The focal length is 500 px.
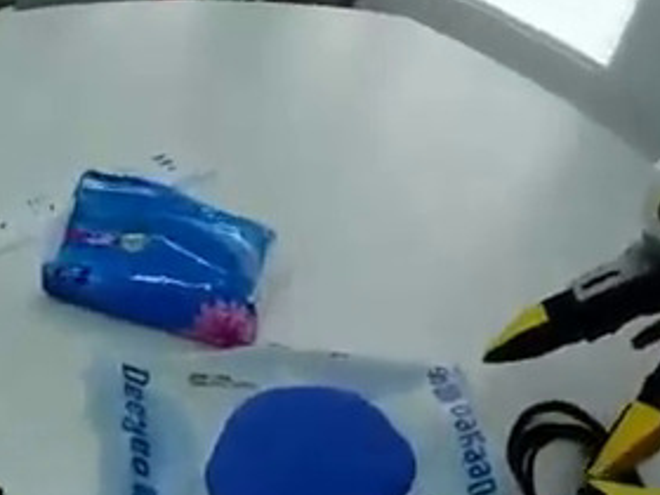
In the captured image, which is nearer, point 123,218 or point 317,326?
point 123,218

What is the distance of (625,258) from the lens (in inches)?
10.85

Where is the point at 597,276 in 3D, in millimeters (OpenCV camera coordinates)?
(166, 17, 278)

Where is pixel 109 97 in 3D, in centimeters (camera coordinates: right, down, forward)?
(-24.6, -17.0, 50.5)

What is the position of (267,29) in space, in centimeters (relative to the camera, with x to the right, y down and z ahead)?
(-12.4, -44.9, 95.3)

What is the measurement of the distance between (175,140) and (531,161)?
1.942 feet

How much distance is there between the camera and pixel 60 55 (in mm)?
571

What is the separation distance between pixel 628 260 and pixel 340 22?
1177 millimetres

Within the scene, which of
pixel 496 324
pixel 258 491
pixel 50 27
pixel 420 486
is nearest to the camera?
pixel 258 491

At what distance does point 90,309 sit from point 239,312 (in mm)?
93

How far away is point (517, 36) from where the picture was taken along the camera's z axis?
78.35 inches

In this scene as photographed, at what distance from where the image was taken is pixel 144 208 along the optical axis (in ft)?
0.943

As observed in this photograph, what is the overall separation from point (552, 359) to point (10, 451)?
1.291 ft

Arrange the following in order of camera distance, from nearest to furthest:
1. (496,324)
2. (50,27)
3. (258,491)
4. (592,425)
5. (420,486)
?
(258,491)
(420,486)
(592,425)
(496,324)
(50,27)

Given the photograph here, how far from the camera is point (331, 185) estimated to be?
491mm

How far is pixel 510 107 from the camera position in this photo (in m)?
1.088

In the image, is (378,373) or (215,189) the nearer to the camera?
(378,373)

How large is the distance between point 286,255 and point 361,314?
0.075m

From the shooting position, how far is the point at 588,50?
6.040ft

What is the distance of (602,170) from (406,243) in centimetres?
75.2

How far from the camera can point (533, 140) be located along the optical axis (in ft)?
3.026

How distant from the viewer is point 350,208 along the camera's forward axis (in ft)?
1.533
